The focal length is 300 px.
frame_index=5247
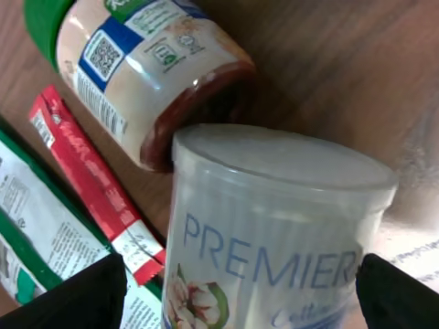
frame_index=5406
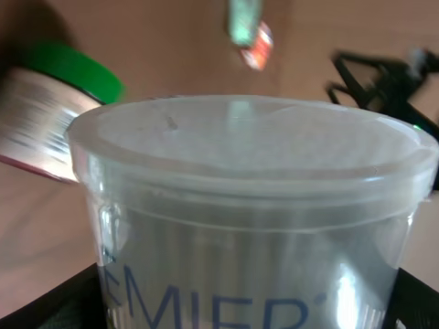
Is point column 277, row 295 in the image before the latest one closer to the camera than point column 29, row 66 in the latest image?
Yes.
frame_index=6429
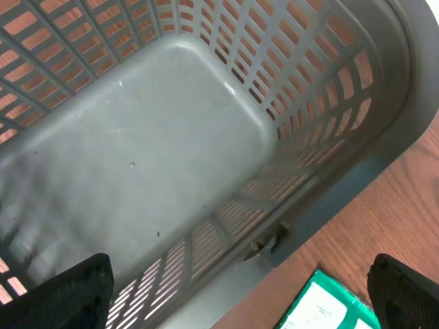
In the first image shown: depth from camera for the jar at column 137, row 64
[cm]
9.9 cm.
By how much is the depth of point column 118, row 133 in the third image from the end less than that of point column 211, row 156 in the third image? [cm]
31.1 cm.
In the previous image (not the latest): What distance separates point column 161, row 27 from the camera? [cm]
34.5 cm.
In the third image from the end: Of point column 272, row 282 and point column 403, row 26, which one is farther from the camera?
Point column 403, row 26.
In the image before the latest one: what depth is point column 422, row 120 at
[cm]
33.5 cm.
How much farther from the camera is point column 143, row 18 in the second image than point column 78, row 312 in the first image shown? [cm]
24.4 cm.
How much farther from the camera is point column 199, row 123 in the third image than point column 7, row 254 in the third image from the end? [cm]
16.9 cm.
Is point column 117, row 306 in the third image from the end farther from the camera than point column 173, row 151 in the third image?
No.
